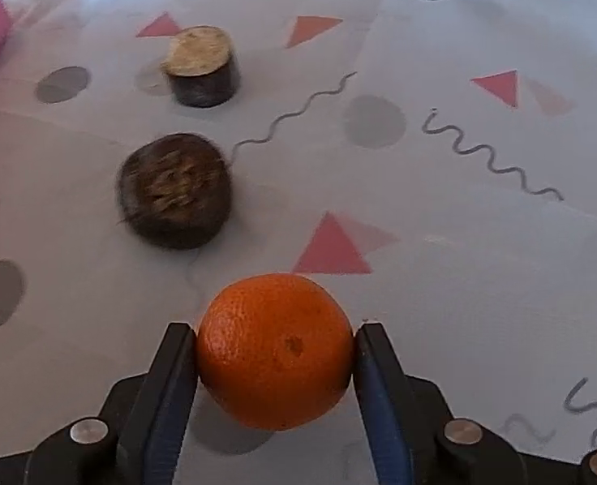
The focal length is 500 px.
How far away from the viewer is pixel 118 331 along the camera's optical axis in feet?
0.51

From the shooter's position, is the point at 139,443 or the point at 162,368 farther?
the point at 162,368

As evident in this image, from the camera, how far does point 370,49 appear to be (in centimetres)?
23.2

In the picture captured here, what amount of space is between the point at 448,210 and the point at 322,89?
82 millimetres

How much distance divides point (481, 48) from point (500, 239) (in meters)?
0.12

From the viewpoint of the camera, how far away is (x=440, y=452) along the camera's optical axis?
77 mm

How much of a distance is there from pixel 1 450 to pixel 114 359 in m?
0.05

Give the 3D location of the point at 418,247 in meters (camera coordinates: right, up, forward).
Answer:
(0.043, -0.002, 0.173)

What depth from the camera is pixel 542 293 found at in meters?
0.16

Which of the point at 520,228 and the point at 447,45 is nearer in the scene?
the point at 520,228

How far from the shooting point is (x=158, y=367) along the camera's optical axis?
0.322ft

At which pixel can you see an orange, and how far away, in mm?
(275, 358), 107 mm

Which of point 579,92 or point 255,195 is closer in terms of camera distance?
point 255,195

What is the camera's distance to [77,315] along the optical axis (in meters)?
0.16

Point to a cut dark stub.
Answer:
(203,75)

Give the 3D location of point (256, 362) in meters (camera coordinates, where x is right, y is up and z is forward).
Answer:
(-0.009, -0.026, 0.106)

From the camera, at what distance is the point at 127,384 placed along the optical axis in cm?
9.4

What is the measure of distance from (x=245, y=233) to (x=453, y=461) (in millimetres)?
119

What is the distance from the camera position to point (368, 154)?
0.644ft
